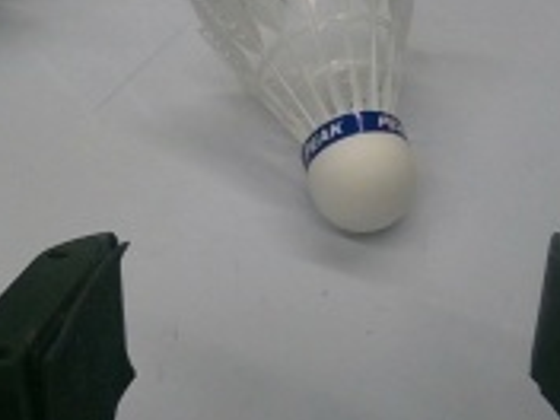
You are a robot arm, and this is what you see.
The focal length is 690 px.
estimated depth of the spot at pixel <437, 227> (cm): 17.0
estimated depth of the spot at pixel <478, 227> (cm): 16.9
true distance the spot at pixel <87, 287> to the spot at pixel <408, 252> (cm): 9.8
